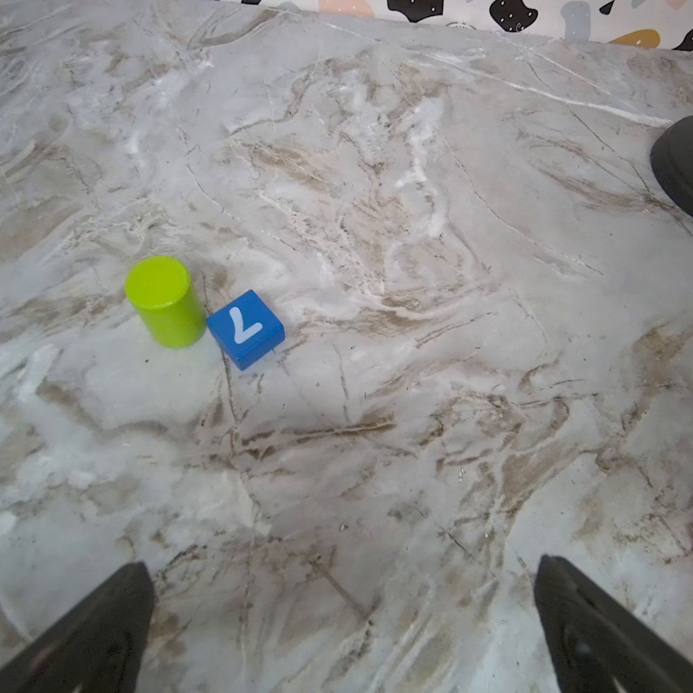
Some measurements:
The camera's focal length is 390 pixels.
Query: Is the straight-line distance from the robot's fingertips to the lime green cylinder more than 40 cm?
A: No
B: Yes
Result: A
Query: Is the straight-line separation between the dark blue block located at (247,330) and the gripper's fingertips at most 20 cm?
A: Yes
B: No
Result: A
